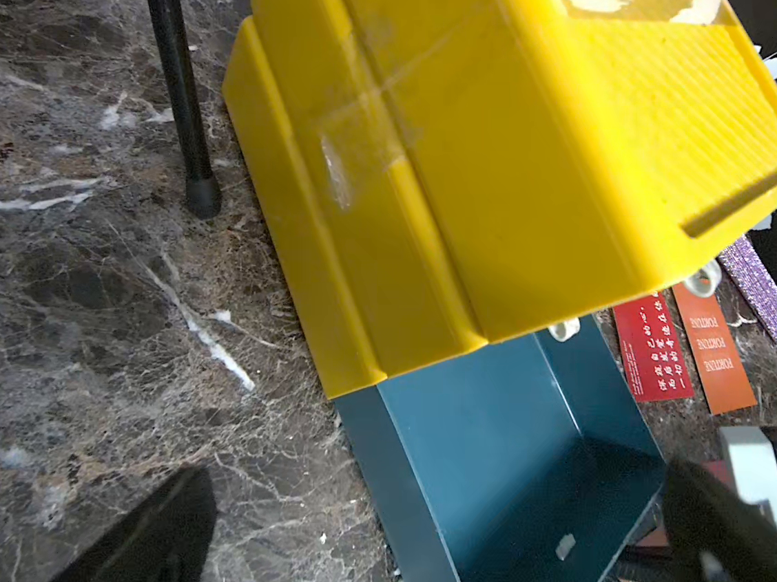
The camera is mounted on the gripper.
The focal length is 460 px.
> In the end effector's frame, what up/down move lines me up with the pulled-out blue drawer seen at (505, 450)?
7.7 in down
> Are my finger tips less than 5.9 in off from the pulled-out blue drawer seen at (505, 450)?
No
